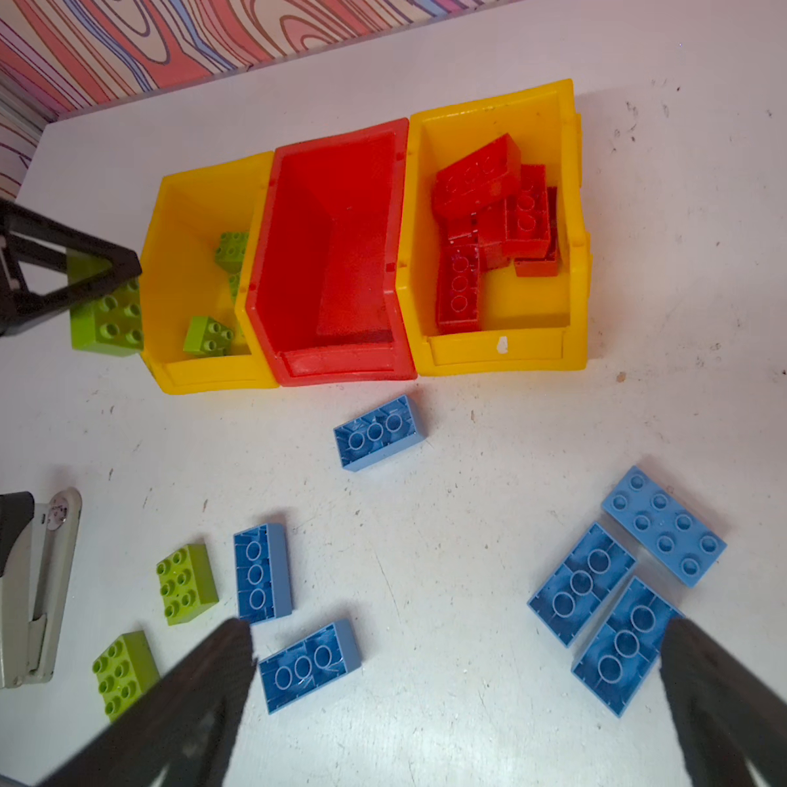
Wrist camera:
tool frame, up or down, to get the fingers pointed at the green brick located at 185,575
down

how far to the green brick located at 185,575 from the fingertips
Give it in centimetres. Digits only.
33.2

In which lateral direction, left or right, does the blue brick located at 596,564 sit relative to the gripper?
right

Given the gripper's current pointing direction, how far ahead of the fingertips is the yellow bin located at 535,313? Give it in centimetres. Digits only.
26.9

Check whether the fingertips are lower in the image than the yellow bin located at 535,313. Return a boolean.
True

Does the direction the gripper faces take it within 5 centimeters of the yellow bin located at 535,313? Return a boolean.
False

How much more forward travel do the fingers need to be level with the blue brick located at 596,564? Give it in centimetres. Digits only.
13.4

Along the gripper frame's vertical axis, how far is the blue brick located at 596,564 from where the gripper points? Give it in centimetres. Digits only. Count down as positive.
12.3

